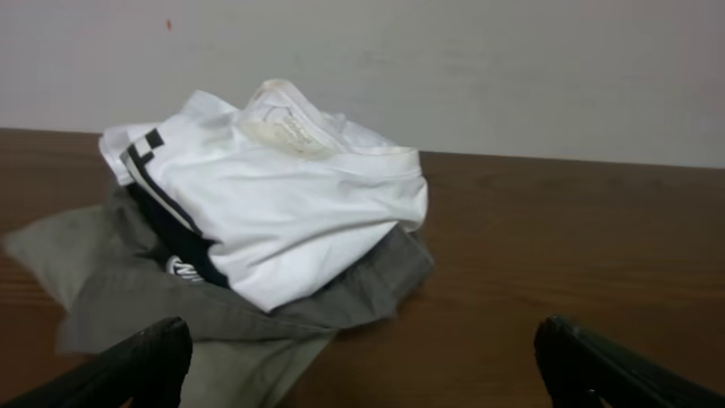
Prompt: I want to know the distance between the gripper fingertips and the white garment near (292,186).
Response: 18.1 cm.

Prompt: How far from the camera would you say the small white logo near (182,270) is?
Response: 24.4 cm.

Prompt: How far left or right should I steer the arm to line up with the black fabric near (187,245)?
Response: 12.0 cm left.

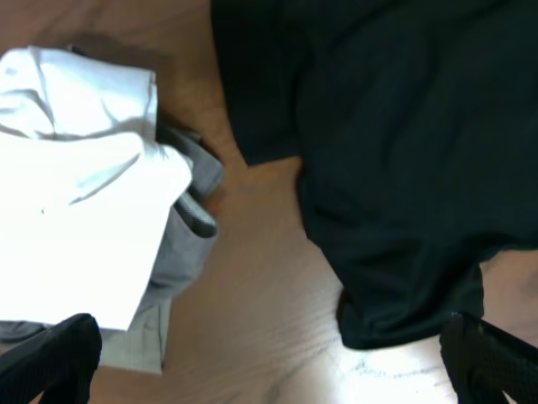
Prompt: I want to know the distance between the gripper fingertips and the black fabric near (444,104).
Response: 36.1 cm.

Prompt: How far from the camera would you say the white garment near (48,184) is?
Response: 27.5 cm.

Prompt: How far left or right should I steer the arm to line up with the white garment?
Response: 17.0 cm left.

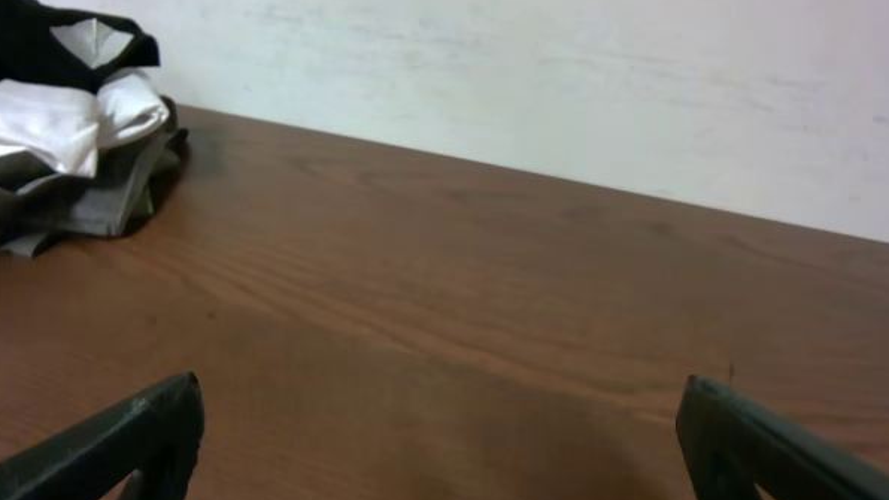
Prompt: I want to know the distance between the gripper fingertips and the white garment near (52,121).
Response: 43.6 cm.

